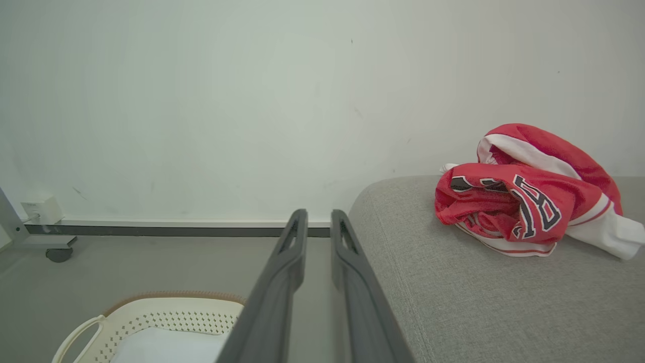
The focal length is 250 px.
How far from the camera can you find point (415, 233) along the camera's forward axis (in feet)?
1.125

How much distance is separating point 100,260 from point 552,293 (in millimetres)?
1085

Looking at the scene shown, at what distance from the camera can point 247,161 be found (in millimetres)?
736

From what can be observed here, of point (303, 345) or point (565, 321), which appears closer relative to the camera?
point (565, 321)

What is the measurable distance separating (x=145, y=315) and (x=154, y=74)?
1.900 feet

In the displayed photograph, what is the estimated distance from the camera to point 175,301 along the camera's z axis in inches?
19.09

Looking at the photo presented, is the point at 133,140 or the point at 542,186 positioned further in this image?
the point at 133,140

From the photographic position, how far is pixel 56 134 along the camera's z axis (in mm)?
690

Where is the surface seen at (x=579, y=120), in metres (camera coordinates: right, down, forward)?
(0.734, -0.229, 0.659)

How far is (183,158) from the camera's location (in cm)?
73.1

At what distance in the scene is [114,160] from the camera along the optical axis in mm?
733

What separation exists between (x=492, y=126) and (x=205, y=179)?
85.5 centimetres

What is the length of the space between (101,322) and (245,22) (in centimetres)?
68.8

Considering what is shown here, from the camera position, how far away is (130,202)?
2.640 feet

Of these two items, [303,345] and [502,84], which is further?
[502,84]

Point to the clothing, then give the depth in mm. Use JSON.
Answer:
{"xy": [524, 201], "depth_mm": 237}

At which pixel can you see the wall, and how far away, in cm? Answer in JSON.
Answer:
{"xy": [201, 100], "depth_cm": 65.1}

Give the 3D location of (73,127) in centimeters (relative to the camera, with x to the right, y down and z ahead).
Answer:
(-72.4, -21.3, 68.2)

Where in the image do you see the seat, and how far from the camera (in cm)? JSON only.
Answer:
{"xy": [479, 302], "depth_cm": 23.8}

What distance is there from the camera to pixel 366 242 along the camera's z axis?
39.4 centimetres
